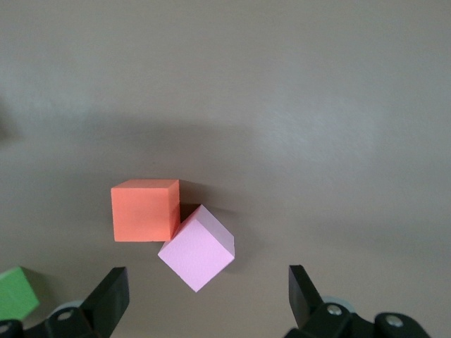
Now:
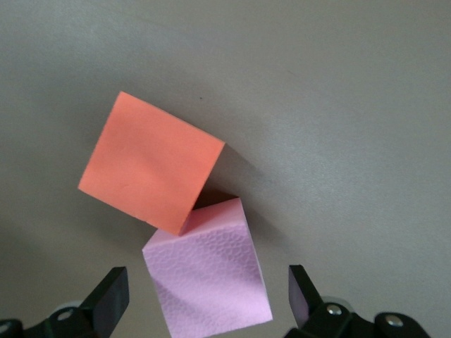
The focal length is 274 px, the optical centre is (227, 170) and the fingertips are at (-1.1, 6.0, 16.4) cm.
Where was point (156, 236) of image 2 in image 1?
[162, 245]
